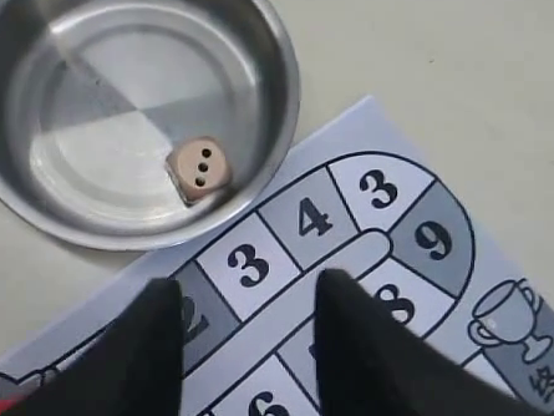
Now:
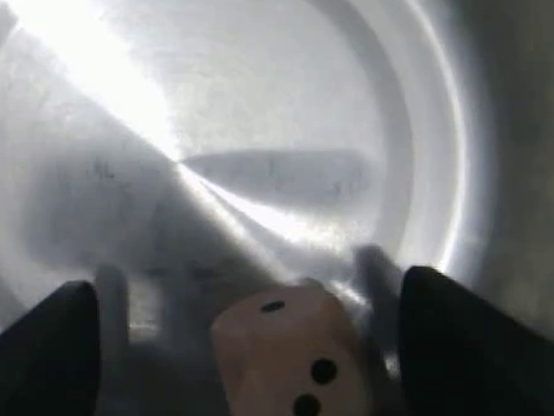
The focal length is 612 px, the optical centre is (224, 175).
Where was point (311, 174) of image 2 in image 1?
[199, 105]
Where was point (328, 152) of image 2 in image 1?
[204, 95]
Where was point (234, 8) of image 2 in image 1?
[157, 48]
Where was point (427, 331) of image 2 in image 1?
on the gripper
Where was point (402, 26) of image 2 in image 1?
[223, 44]
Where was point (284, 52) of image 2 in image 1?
[179, 61]
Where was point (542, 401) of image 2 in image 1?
on the gripper
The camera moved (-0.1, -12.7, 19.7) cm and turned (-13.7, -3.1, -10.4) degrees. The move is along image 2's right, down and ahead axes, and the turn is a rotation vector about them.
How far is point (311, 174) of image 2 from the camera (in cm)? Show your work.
In image 1: (199, 105)
Lens distortion: small
Corrected for the turn = (199, 105) rotated by (13.7, 3.1, 10.4) degrees = (259, -50)
Disparity in y = -50 − 174 = -224 px
Pixels from centre = -50 − 175 = -225 px
Depth = (focal length × move down − pixels from centre × move ahead) / disparity = (612 × (-12.7) − (-225) × 19.7) / (-224) = (-7772.4 − (-4432.5)) / (-224) = -3339.9 / (-224) = 14.9 cm
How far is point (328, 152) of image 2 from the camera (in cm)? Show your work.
In image 1: (204, 95)
Lens distortion: small
Corrected for the turn = (204, 95) rotated by (13.7, 3.1, 10.4) degrees = (266, -60)
Disparity in y = -60 − 152 = -212 px
Pixels from centre = -60 − 175 = -235 px
Depth = (focal length × move down − pixels from centre × move ahead) / disparity = (612 × (-12.7) − (-235) × 19.7) / (-212) = (-7772.4 − (-4629.5)) / (-212) = -3142.9 / (-212) = 14.8 cm
